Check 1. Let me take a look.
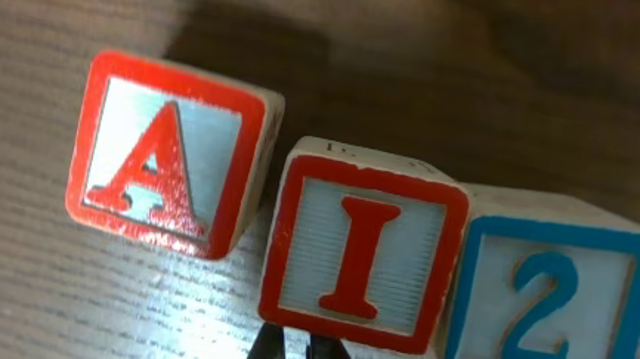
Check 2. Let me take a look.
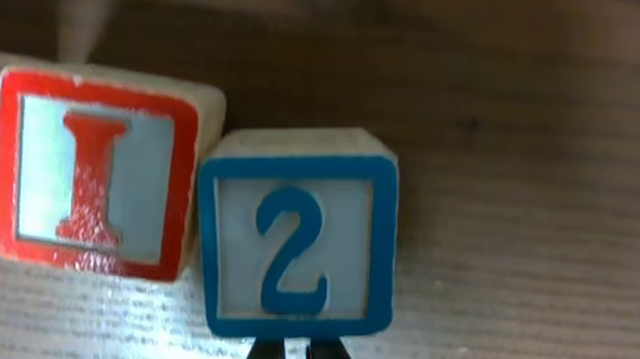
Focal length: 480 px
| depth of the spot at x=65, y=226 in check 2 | 7.0cm |
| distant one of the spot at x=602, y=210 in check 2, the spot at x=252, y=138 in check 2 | the spot at x=602, y=210 in check 2 |
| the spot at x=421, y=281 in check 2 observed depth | 10.8cm |
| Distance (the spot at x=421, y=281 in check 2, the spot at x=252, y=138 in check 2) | 5.1cm |
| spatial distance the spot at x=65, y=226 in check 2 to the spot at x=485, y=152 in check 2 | 8.1cm |
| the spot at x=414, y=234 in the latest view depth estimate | 10.6cm |
